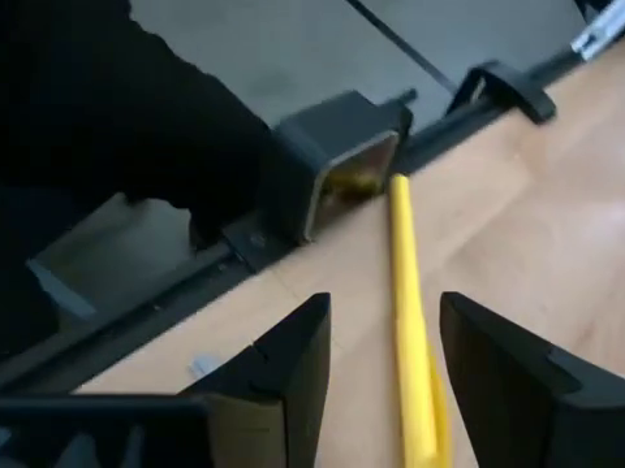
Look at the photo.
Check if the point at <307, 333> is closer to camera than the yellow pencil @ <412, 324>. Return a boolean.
True

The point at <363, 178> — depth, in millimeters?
161

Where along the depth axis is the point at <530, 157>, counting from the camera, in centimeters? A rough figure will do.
24

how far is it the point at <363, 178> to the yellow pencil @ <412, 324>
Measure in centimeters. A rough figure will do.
6

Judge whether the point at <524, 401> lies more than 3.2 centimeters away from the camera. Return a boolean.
True

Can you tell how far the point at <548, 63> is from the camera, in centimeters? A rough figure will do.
30

